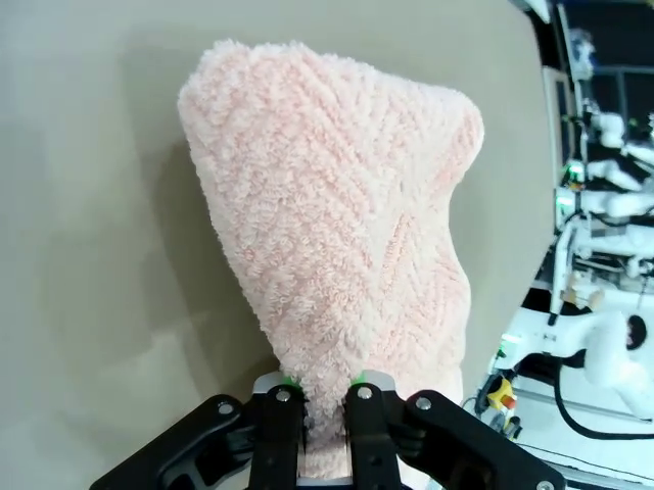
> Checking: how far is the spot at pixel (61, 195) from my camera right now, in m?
about 0.114 m
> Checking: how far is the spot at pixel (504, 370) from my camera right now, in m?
about 1.026 m
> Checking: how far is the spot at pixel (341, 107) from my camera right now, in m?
about 0.114 m
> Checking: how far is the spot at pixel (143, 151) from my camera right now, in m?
about 0.137 m
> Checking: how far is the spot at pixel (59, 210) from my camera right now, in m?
about 0.114 m
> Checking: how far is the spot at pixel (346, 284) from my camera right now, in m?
about 0.116 m
